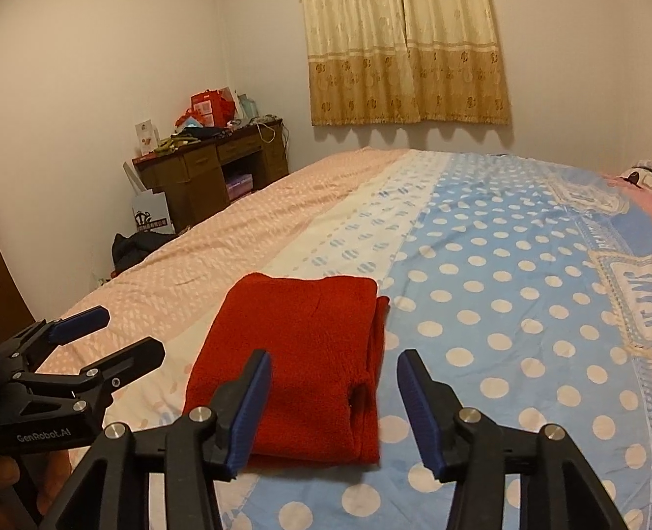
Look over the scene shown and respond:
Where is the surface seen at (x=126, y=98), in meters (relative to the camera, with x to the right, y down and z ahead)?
(-1.438, -1.211, 1.576)

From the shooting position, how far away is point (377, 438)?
21.2 cm

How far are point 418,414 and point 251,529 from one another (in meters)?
0.210

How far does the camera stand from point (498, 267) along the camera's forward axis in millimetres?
427

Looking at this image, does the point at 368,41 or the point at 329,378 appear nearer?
the point at 329,378

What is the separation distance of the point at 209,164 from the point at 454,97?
1.712 metres

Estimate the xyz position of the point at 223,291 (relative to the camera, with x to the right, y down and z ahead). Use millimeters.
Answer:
(-168, 43, 477)

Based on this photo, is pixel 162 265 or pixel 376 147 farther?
pixel 376 147

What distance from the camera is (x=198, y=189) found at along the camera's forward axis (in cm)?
177.1

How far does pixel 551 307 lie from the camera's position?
0.326 m

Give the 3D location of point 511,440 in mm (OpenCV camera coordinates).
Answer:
(54, 51, 65)

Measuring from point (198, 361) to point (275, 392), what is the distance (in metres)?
0.109

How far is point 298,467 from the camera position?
0.217 metres

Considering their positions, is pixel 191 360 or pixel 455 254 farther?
pixel 455 254

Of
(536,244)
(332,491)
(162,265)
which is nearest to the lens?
(332,491)

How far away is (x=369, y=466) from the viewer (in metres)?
0.207

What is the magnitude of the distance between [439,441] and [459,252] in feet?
1.520

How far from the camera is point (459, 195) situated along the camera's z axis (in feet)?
2.385

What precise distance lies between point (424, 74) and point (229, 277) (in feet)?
6.558

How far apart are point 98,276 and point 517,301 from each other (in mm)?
2230

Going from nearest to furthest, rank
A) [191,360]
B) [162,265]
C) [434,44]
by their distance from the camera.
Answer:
1. [191,360]
2. [162,265]
3. [434,44]

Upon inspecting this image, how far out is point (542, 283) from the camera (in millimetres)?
371

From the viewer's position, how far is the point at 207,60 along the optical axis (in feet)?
6.905
